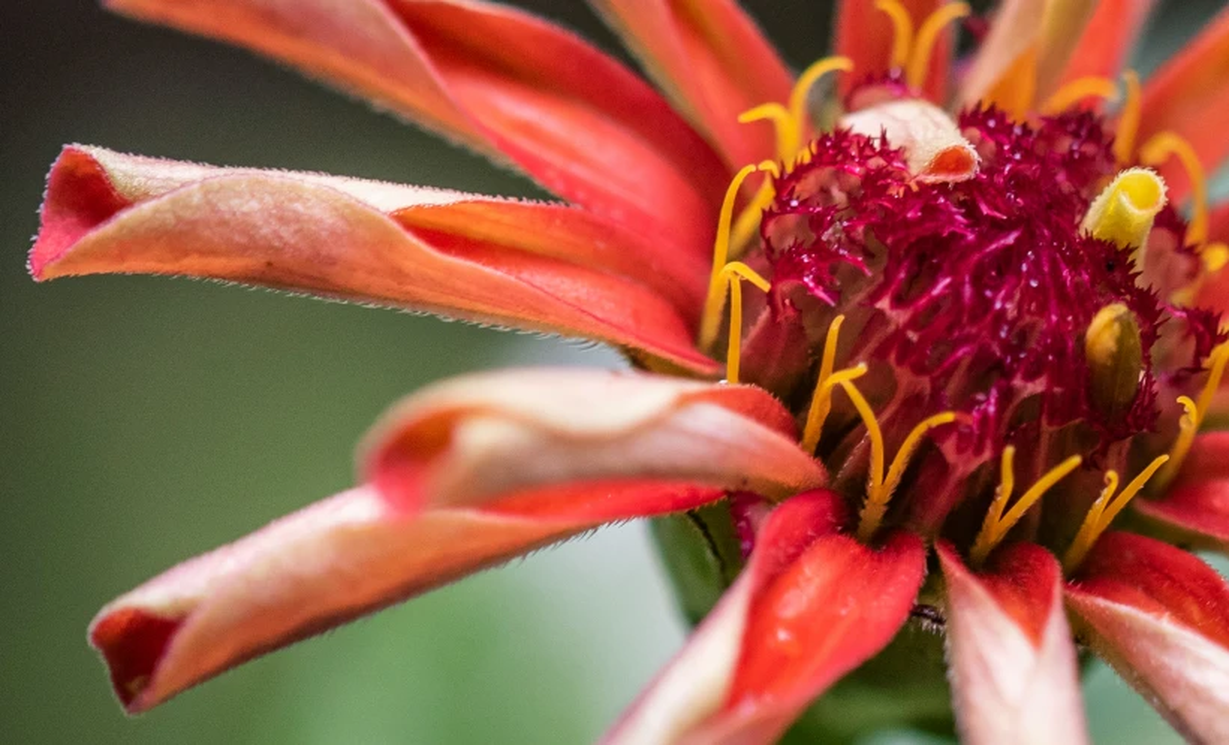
> Could you tell me how far apart the yellow anther at (720, 259) and the yellow bud tip at (1126, 208) really are, in centimetres?
1.3 centimeters
> Give the depth of the yellow bud tip at (1126, 208) relative to the camera.
Options: 5.7 centimeters | 20.5 centimeters | 10.9 centimeters
5.7 centimeters
> Is the red petal at (371, 249) out past 10 centimeters from the camera?
Options: Yes | No
No
